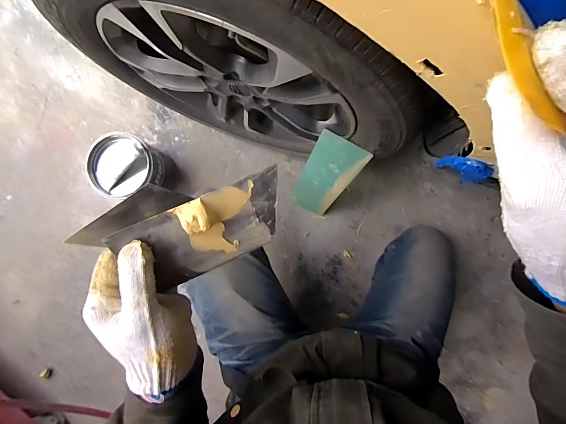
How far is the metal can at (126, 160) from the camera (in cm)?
81.4
